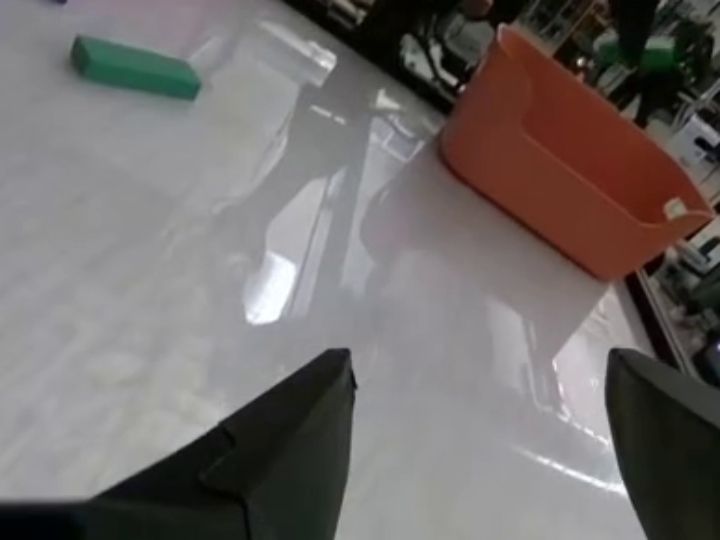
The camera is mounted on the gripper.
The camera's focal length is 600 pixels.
How far does the surface at (272, 358) sit from the surface at (255, 351) (inches)?

0.3 inches or so.

What's the camera's distance to the surface at (694, 248) (inches)?

I'd say 147.8 inches.

The surface at (86, 71) and the surface at (255, 351): which of them is farther from the lens?

I'd go with the surface at (86, 71).

Would you say the surface at (272, 358) or the surface at (181, 477) is farther from the camera?

The surface at (272, 358) is further away.

